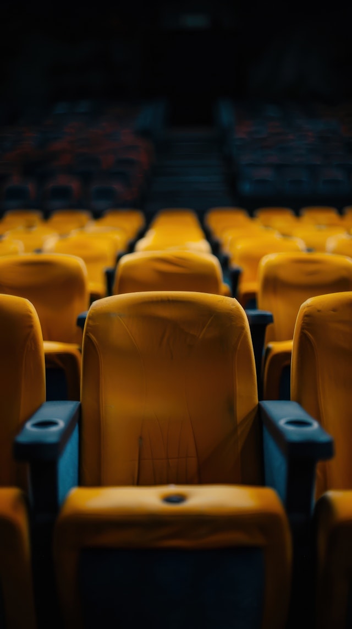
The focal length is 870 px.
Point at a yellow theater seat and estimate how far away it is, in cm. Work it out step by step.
Pixel: (169, 273)
Endpoints: (116, 271), (222, 274)
Size in pixels = √((222 - 116)² + (274 - 271)²) = 106 px
True size ≈ 45.0 cm
Distance = focal length · true size / size in pixels = 870 · 45.0 / 106 = 369.3 cm
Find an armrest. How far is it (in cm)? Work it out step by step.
Pixel: (293, 455)
Endpoints: (285, 400), (302, 523)
Size in pixels = √((302 - 285)² + (523 - 400)²) = 124 px
True size ≈ 29.5 cm
Distance = focal length · true size / size in pixels = 870 · 29.5 / 124 = 207.0 cm
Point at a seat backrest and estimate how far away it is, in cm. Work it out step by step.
Pixel: (168, 391)
Endpoints: (154, 293), (181, 482)
Size in pixels = √((181 - 154)² + (482 - 293)²) = 191 px
True size ≈ 52.0 cm
Distance = focal length · true size / size in pixels = 870 · 52.0 / 191 = 236.9 cm
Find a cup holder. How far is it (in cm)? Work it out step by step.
Pixel: (299, 422)
Endpoints: (280, 421), (318, 424)
Size in pixels = √((318 - 280)² + (424 - 421)²) = 38 px
True size ≈ 9.5 cm
Distance = focal length · true size / size in pixels = 870 · 9.5 / 38 = 217.5 cm
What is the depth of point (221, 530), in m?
1.949
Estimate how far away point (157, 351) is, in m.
2.398
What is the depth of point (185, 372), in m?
2.391
